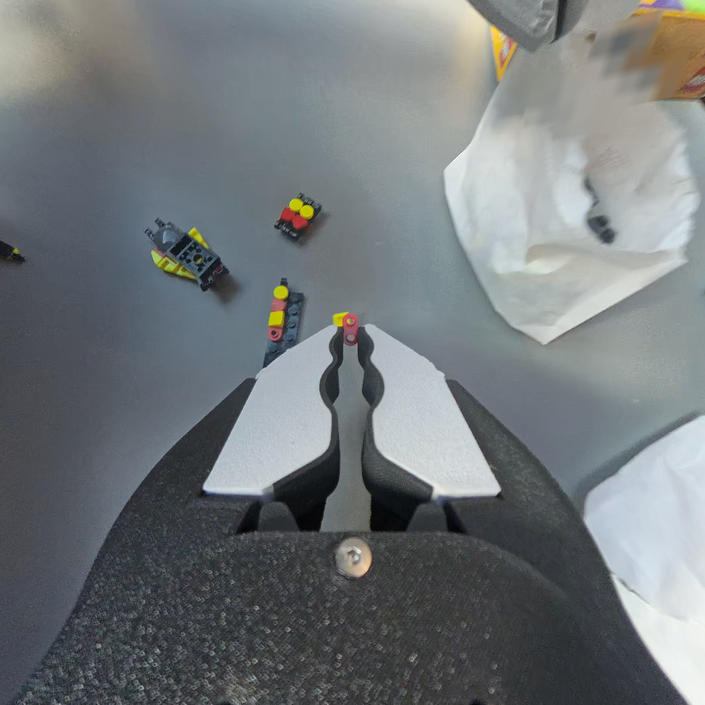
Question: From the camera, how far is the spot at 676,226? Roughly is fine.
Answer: Roughly 11cm.

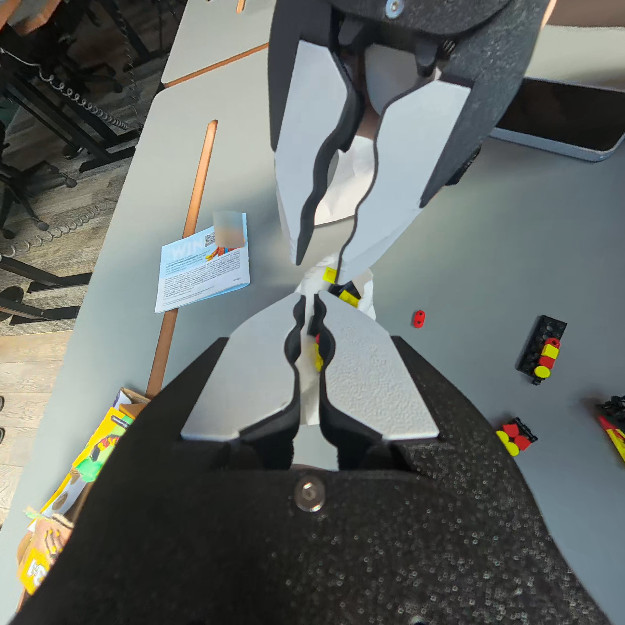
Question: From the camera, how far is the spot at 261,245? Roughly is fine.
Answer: Roughly 32cm.

